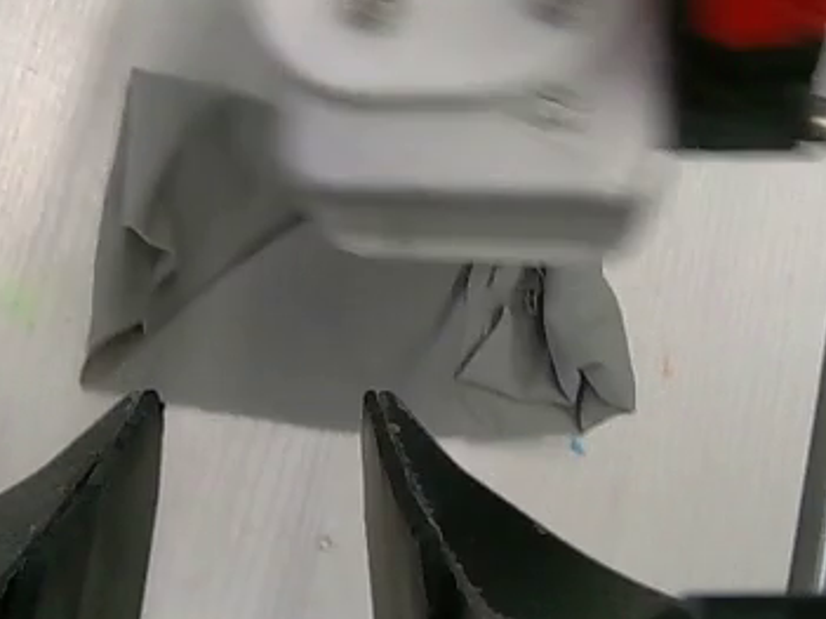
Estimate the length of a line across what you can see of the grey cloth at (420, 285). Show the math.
Real size ≈ 15.2 cm
Edges: (103, 227), (621, 322)
Size in the image = √((621 - 103)² + (322 - 227)²) = 527 px
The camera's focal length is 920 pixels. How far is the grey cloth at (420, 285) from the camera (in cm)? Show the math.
Distance = focal length × real size / size in the image = 920 × 15.2 / 527 = 26.5 cm
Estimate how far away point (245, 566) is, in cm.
23.9
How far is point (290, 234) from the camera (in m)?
0.252
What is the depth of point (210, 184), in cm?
24.8
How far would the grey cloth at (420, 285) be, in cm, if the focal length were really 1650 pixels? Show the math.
Distance = focal length × real size / size in the image = 1650 × 15.2 / 527 = 47.6 cm
